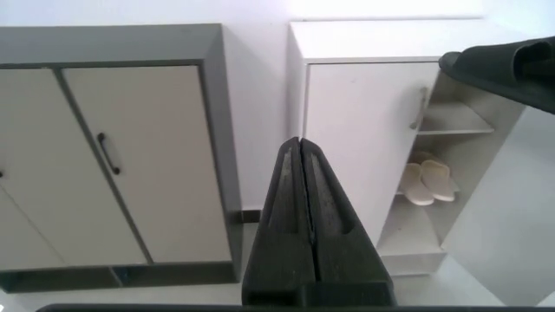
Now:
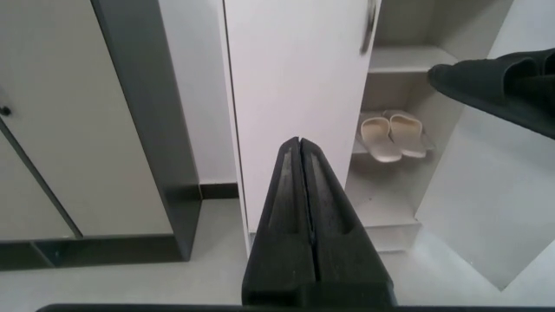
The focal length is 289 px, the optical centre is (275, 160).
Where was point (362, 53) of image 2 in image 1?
[413, 127]
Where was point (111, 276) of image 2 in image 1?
[173, 296]
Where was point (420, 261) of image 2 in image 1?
[442, 283]
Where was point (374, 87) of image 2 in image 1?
hidden
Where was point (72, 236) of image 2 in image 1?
[145, 262]
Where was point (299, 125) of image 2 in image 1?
[353, 179]
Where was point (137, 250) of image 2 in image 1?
[196, 273]
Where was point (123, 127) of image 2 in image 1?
[208, 182]
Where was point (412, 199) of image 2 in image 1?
[437, 230]
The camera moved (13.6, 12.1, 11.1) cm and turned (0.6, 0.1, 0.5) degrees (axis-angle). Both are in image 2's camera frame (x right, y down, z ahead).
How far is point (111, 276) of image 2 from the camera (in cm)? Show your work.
In image 1: (173, 296)
Lens distortion: small
Without the rotation = (173, 296) rotated by (-0.6, -0.1, -0.5) degrees = (173, 301)
Disparity in x = 173 - 111 = 62 px
Pixels from centre = 173 - 275 = -102 px
Depth = (focal length * move right - pixels from centre * move ahead) / disparity = (289 * 13.6 - (-102) * 11.1) / 62 = (3930.4 - (-1132.2)) / 62 = 5062.6 / 62 = 81.7 cm
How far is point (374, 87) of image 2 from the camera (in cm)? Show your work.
In image 1: hidden, so can't triangulate
Estimated depth: about 81.0 cm
